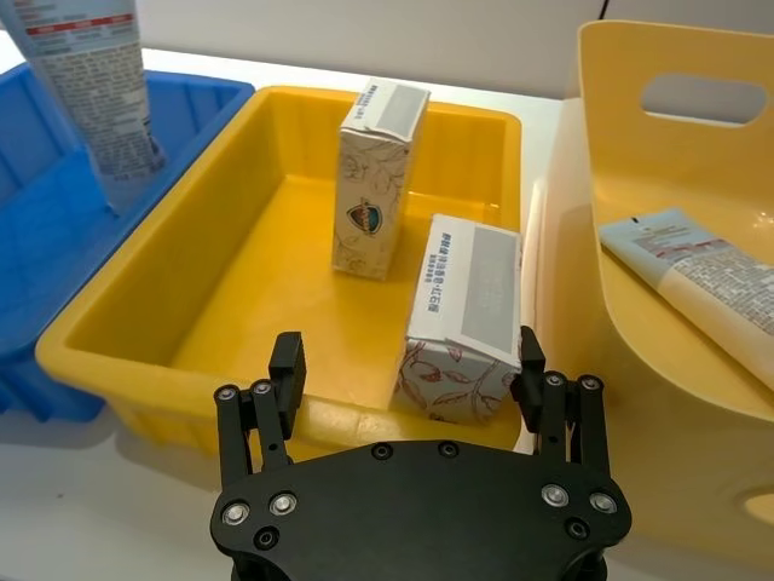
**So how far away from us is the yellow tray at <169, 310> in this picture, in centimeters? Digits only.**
23.8

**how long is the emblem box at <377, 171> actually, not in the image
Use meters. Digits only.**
0.108

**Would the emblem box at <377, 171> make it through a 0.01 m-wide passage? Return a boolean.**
false

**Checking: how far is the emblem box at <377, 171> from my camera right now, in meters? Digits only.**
0.228

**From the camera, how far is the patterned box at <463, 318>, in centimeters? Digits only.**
14.1

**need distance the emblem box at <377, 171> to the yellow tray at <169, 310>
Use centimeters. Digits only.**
12.5

